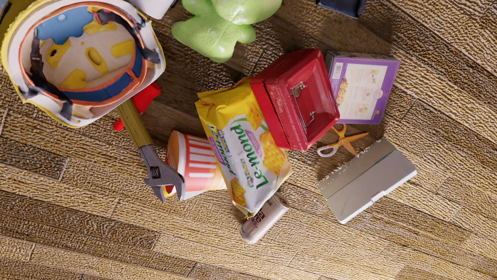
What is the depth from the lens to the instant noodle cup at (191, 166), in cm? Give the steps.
Edge pixels: (193, 135), (193, 195)
True span across the view ~ 12.1 cm
Span in pixels = 195 - 135 = 60 px
Focal length ~ 360 px
Distance from the camera = focal length * true span / span in pixels = 360 * 12.1 / 60 = 72.6 cm
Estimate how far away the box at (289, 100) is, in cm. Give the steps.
Edge pixels: (279, 57), (315, 142)
True span across the view ~ 17.3 cm
Span in pixels = sqrt((315 - 279)**2 + (142 - 57)**2) = 92 px
Distance from the camera = focal length * true span / span in pixels = 360 * 17.3 / 92 = 67.7 cm
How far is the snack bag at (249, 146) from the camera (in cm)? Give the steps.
Edge pixels: (208, 91), (255, 214)
True span across the view ~ 25.0 cm
Span in pixels = sqrt((255 - 208)**2 + (214 - 91)**2) = 132 px
Distance from the camera = focal length * true span / span in pixels = 360 * 25.0 / 132 = 68.2 cm
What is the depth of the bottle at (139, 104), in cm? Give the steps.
Edge pixels: (113, 128), (157, 84)
True span across the view ~ 11.8 cm
Span in pixels = sqrt((157 - 113)**2 + (128 - 84)**2) = 62 px
Distance from the camera = focal length * true span / span in pixels = 360 * 11.8 / 62 = 68.5 cm
